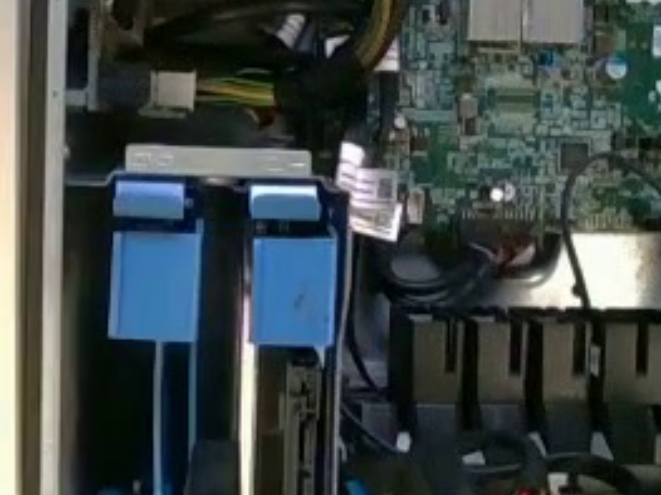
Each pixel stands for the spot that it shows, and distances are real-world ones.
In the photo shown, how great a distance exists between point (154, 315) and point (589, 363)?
0.153 m

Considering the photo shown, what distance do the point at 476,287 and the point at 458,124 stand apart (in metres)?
0.067

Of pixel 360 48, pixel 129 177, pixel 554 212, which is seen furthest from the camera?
pixel 554 212

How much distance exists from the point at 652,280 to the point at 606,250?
0.024m

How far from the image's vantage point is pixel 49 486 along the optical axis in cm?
22.5

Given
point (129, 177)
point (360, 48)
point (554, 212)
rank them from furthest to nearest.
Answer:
point (554, 212) > point (360, 48) > point (129, 177)

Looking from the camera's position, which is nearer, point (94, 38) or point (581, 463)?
point (94, 38)

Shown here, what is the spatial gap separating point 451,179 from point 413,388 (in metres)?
0.102

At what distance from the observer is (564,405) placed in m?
0.321

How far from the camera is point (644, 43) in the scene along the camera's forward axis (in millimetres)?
389

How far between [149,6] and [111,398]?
0.382 ft

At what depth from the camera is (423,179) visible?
38.4 centimetres

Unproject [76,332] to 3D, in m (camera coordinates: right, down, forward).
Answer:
(-0.063, 0.021, 0.242)

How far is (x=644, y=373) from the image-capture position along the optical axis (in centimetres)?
32.4

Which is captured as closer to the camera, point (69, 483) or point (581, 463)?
point (69, 483)

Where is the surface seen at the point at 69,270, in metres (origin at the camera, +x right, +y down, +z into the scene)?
(-0.061, 0.005, 0.228)

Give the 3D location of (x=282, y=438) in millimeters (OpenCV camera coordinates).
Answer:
(-12, 48, 252)

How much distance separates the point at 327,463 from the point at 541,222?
0.551 ft

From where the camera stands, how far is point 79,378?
0.832 ft

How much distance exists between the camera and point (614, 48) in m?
0.386

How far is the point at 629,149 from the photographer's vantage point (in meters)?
0.393

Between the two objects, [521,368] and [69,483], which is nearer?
[69,483]

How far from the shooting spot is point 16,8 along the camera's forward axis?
37.8 cm
